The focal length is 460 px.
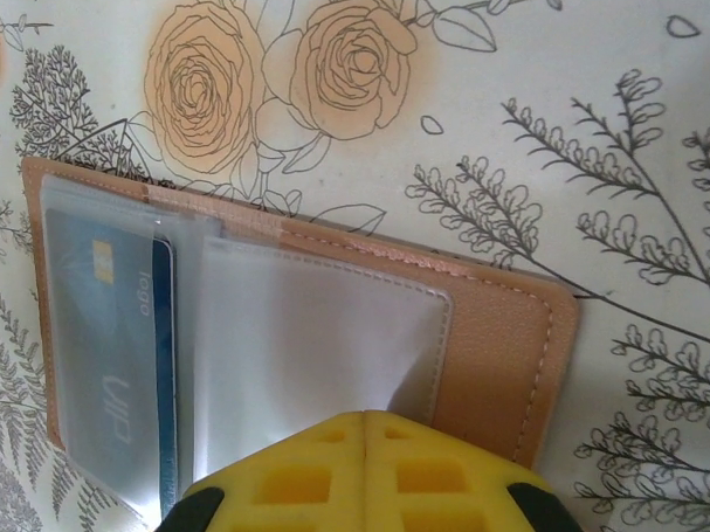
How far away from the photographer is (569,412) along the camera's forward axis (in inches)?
3.10

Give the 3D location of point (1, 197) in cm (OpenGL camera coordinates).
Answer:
(-12.9, 2.5, -16.6)

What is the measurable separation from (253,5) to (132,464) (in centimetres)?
14.1

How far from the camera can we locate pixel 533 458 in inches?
3.26

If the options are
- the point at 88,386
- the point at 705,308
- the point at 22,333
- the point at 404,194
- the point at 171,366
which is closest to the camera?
the point at 705,308

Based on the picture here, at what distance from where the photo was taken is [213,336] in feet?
0.385

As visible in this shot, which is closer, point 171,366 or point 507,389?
point 507,389

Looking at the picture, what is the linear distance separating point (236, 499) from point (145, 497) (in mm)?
112

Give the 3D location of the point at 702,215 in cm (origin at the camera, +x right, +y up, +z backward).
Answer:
(5.0, 0.7, -6.4)

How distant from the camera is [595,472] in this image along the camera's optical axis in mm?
78

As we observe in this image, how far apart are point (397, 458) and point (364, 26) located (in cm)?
7.6

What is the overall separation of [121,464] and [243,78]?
5.19 inches

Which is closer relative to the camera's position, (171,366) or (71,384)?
(171,366)

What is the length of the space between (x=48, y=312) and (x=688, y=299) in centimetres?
18.7

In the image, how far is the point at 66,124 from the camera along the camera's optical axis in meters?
0.137

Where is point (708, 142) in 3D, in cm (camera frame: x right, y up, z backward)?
(4.9, 1.7, -6.2)

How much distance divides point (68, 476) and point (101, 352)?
0.249 feet

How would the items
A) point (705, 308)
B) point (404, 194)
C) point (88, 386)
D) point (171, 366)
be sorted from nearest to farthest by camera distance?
point (705, 308), point (404, 194), point (171, 366), point (88, 386)

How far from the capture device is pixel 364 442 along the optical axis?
0.077 meters

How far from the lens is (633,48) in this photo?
0.210ft

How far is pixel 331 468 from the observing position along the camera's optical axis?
2.79 inches

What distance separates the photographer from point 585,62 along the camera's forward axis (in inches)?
2.66

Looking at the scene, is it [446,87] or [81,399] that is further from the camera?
[81,399]
